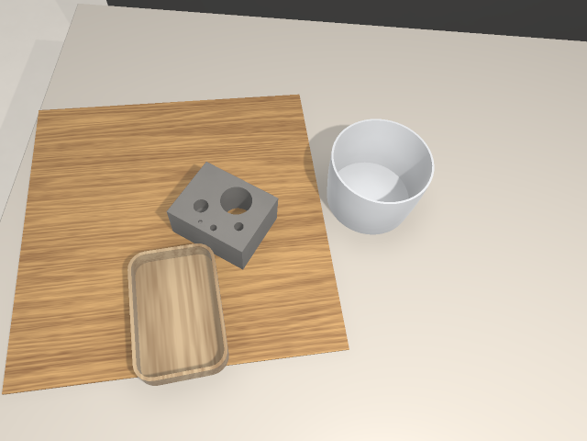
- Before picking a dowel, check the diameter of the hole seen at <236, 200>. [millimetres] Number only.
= 36
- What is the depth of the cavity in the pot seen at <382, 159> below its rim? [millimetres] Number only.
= 78
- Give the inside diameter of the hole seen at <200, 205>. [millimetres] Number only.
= 17
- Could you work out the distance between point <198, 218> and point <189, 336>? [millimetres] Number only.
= 126
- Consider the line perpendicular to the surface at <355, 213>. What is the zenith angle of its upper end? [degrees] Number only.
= 86
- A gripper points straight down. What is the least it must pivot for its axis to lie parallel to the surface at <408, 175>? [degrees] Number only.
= 5
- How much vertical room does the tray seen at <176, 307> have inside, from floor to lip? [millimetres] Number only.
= 21
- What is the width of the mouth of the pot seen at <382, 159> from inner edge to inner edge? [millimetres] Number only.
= 112
